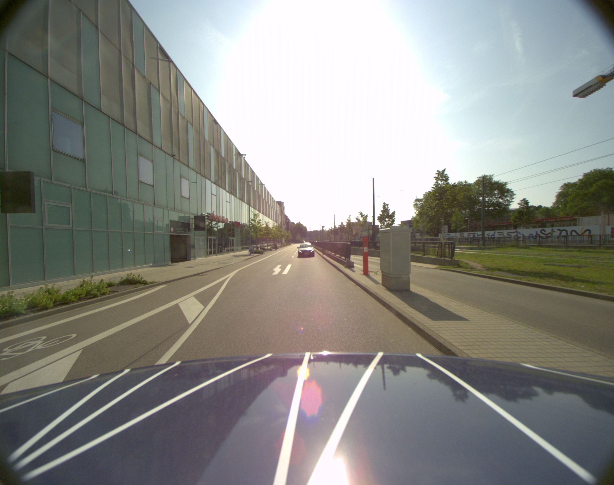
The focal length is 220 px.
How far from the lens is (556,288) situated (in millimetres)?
6064

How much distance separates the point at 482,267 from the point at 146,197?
21165 mm

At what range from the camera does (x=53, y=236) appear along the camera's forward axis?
9.65 m

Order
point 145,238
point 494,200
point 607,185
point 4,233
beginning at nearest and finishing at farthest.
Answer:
point 4,233
point 145,238
point 494,200
point 607,185

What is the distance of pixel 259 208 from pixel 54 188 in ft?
141

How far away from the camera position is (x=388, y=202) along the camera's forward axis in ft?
79.8

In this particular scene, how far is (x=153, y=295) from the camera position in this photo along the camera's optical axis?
792 cm

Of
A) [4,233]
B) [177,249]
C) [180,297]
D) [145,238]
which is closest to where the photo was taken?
[180,297]

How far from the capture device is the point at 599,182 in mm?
69063

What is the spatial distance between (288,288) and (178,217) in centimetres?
1584

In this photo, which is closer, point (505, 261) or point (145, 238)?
point (505, 261)

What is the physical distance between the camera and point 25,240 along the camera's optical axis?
8.66m

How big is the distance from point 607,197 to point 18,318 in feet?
388

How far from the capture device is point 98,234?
1176 centimetres

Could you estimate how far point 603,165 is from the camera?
3007 inches

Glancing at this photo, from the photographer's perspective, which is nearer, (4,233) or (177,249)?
(4,233)

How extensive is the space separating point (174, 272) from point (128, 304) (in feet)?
25.7

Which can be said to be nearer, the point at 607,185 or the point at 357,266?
the point at 357,266

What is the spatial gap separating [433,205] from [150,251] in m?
20.1

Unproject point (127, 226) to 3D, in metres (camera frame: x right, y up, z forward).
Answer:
(-11.48, 1.20, 13.66)

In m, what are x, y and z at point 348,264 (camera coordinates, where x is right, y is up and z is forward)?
(2.15, -1.07, 11.58)

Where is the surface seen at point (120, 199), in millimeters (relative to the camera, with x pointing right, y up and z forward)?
(-11443, 2781, 13153)

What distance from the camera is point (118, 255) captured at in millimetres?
12933
